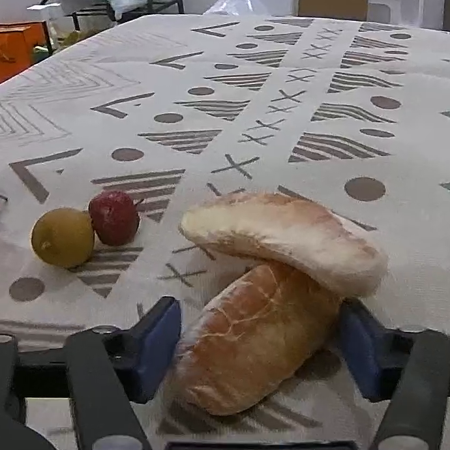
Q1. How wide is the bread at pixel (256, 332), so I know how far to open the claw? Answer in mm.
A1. 34 mm, roughly.

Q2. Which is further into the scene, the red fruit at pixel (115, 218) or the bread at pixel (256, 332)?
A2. I think the red fruit.

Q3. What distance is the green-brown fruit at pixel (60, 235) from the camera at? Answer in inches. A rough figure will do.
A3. Depth: 8 in.

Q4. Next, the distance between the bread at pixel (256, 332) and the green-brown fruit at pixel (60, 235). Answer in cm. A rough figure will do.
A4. My estimate is 10 cm.

